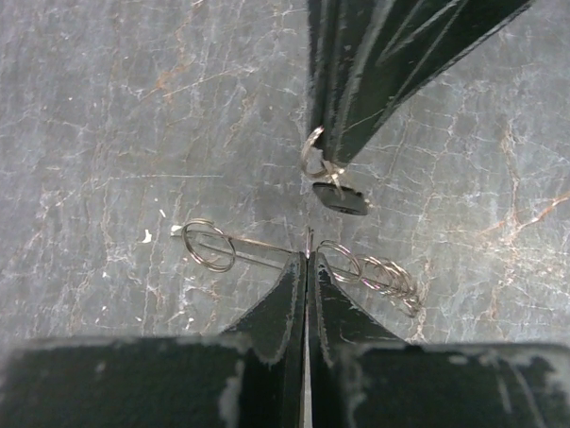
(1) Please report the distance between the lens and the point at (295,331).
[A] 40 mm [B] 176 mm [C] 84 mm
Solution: C
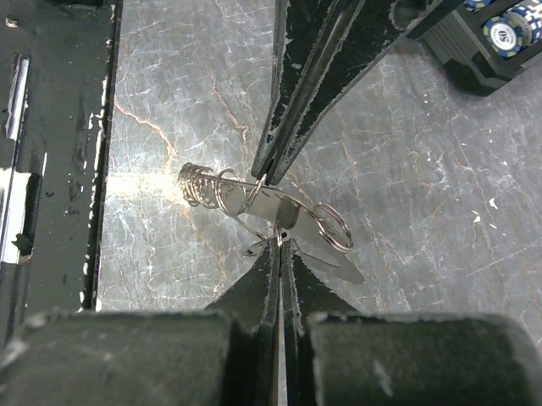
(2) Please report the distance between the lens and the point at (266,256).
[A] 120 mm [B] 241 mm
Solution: A
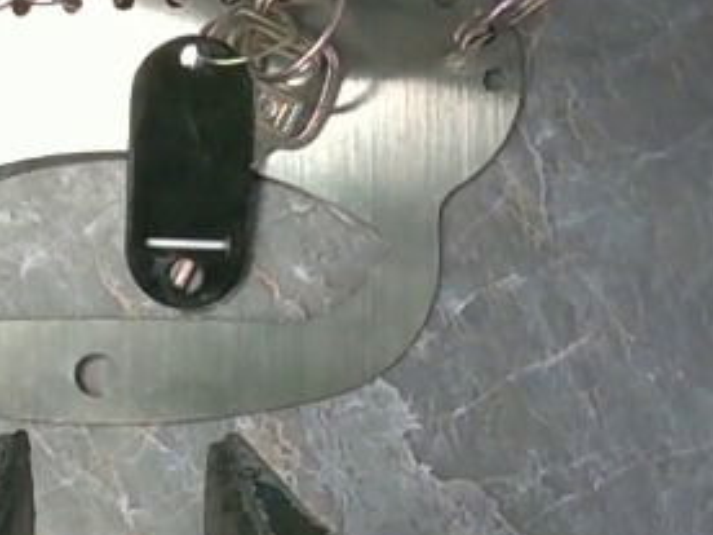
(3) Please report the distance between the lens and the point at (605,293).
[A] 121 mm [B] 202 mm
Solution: B
